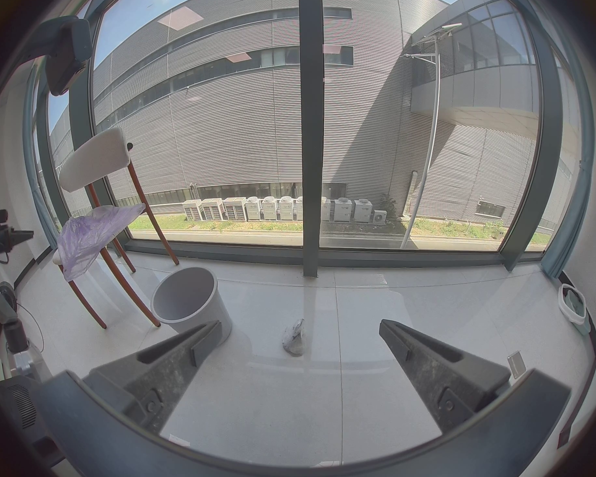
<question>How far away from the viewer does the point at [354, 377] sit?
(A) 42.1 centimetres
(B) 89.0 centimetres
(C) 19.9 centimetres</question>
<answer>(A)</answer>
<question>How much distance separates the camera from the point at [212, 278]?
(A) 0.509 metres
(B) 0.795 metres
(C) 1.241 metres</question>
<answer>(A)</answer>
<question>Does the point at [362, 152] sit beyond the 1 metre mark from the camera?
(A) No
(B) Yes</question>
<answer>(A)</answer>
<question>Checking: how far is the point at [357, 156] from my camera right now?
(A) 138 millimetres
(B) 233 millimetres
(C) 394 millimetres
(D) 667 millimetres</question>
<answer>(D)</answer>
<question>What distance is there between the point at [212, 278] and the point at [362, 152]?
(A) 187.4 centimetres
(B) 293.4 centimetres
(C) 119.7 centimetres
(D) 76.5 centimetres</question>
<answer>(D)</answer>
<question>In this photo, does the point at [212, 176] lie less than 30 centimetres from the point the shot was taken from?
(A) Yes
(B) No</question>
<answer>(B)</answer>
